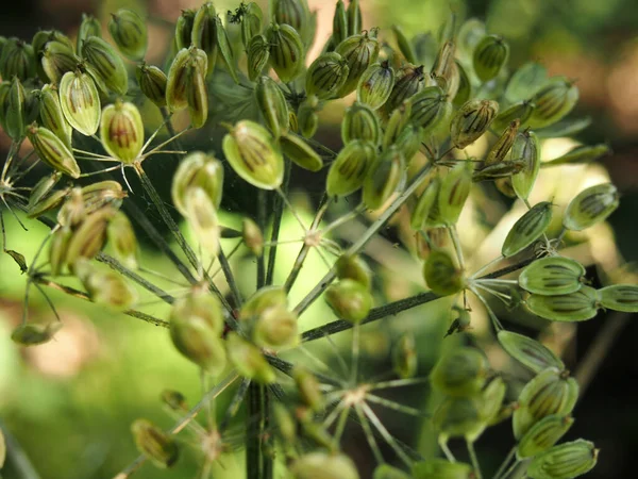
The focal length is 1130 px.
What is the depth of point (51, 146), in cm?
14.8
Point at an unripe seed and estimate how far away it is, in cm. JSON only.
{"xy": [529, 351], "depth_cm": 14.7}
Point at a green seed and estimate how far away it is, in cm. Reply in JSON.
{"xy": [527, 229], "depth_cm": 15.0}
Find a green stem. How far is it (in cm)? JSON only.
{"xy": [365, 238], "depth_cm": 14.6}
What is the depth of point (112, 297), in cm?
13.1
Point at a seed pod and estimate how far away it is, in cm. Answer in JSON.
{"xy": [566, 306], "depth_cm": 14.8}
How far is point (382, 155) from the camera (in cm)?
14.0
